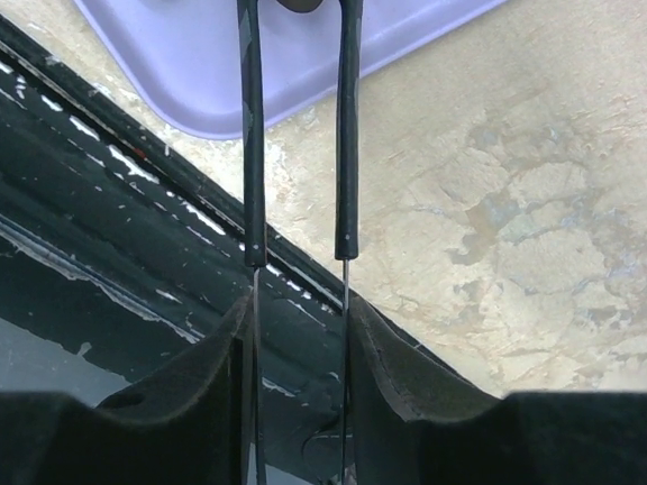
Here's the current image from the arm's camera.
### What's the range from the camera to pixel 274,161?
Pixel 274,161 lies at roughly 227 mm from the camera.

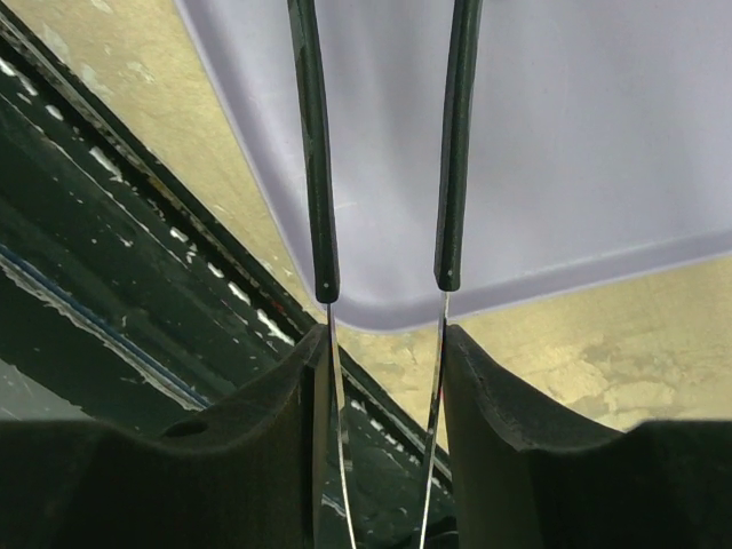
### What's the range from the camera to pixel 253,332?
Pixel 253,332 lies at roughly 233 mm from the camera.

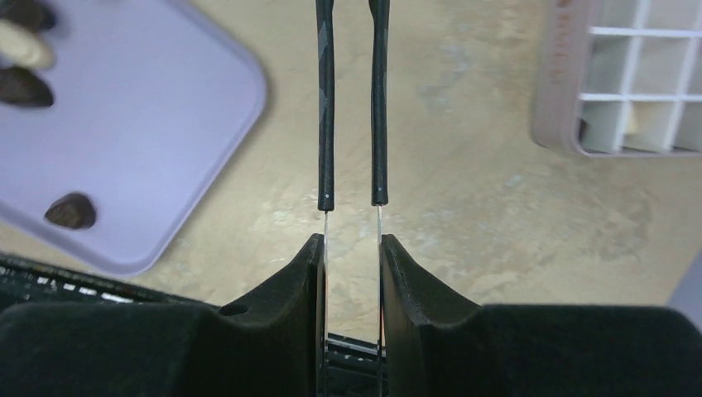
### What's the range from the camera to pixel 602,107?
Pixel 602,107 lies at roughly 291 mm from the camera.

